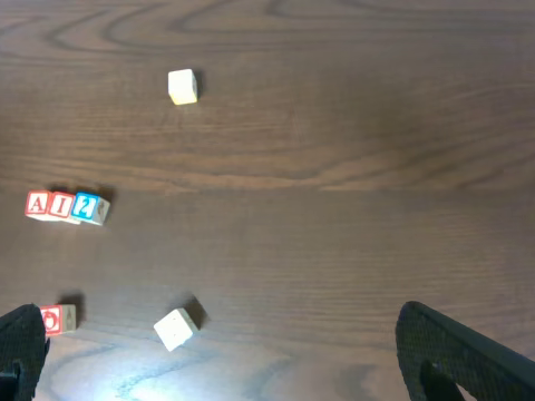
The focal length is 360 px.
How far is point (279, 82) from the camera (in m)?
0.455
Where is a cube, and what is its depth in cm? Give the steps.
Position in the image: (182, 79)
Edge pixels: (180, 71), (184, 104)
Apparent size = √((184 − 180)² + (104 − 71)²) = 33 px
True size ≈ 4.0 cm
Distance from the camera = focal length × true size ÷ apparent size = 360 × 4.0 ÷ 33 = 43.6 cm
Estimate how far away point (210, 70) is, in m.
0.478
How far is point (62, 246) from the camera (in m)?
0.447
